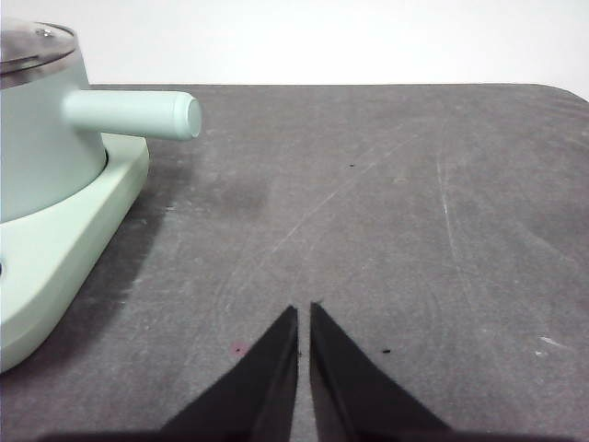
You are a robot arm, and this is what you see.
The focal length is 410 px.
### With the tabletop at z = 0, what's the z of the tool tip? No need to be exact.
0.11 metres

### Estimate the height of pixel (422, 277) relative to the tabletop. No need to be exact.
0.00 metres

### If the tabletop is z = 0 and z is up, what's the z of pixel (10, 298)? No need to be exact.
0.05 metres

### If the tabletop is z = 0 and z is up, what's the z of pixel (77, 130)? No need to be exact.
0.10 metres

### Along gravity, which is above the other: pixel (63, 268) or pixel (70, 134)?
pixel (70, 134)

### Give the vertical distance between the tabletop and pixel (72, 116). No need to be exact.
0.11 metres

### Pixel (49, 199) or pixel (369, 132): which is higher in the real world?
pixel (49, 199)

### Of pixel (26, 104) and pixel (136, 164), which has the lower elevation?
pixel (136, 164)

